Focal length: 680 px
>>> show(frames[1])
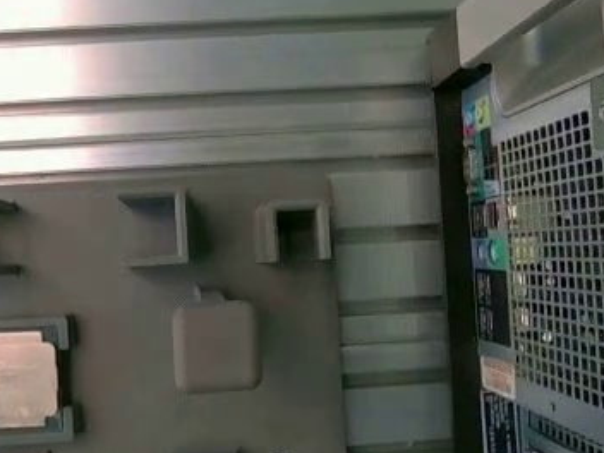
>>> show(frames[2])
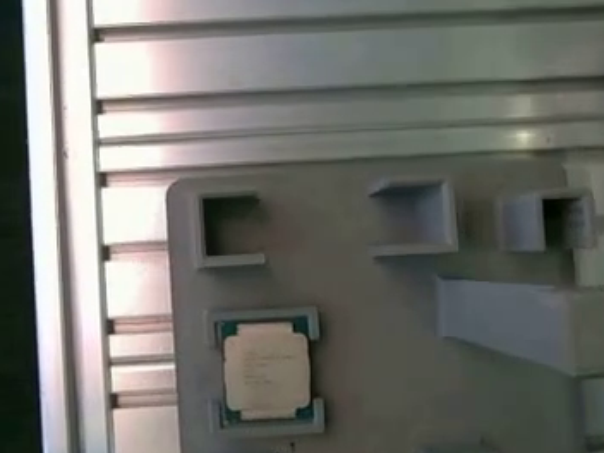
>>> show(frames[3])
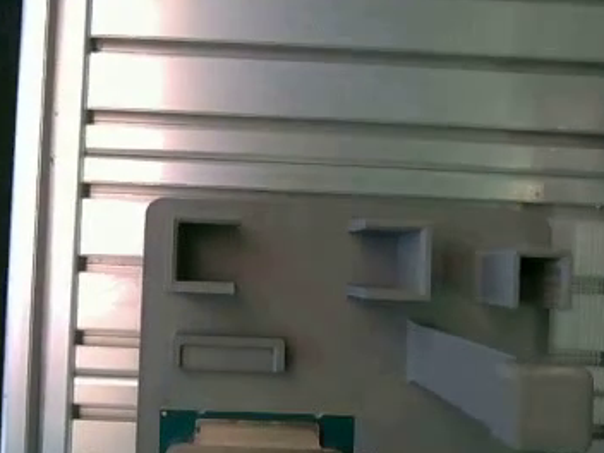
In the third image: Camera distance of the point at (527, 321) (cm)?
38.2 cm from the camera.
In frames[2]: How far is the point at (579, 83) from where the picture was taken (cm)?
Depth: 40.1 cm.
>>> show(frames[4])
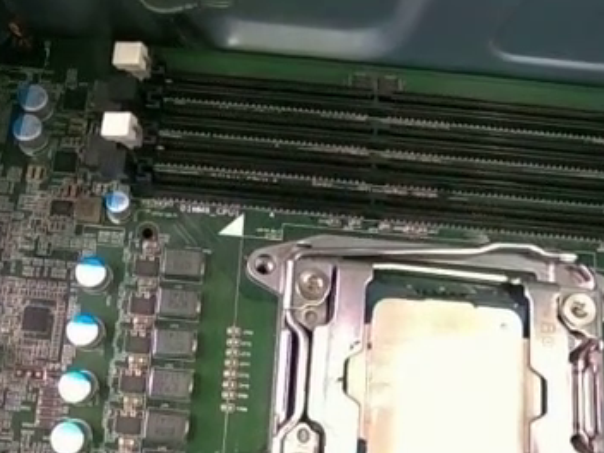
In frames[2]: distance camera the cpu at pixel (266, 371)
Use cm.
It's about 34.6 cm away.
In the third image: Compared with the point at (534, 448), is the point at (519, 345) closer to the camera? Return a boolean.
false
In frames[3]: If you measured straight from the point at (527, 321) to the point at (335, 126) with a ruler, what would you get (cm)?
My estimate is 14.8 cm.
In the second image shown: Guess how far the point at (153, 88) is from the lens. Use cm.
Somewhere near 36.6 cm.
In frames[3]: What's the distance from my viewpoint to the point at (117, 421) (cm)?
It's about 35.5 cm away.
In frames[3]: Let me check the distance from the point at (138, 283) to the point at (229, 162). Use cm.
I'd say 8.2 cm.
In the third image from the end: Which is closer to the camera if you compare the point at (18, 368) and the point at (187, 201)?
That's the point at (187, 201).
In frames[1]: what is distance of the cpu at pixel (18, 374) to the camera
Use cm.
About 33.2 cm from the camera.
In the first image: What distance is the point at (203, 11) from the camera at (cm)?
Looks like 37.6 cm.
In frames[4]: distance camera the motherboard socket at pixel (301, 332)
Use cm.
I'd say 17.6 cm.
